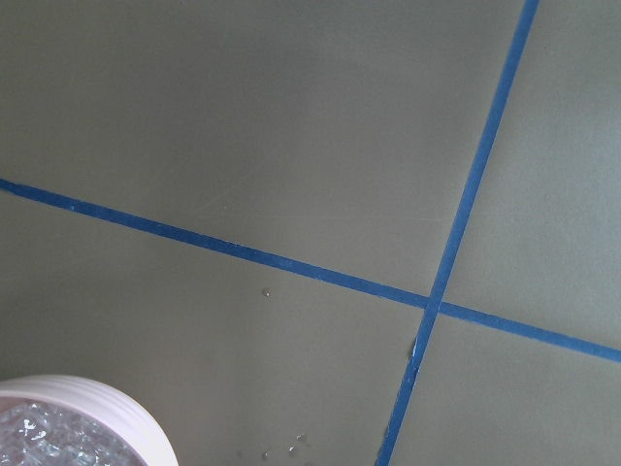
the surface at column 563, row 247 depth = 34.7 cm
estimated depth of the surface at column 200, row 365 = 35.3 cm
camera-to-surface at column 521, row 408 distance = 35.9 cm
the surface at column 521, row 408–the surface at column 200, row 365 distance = 25.8 cm
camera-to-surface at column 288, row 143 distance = 33.7 cm
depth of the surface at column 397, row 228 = 34.4 cm
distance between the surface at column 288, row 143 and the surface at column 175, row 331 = 17.0 cm
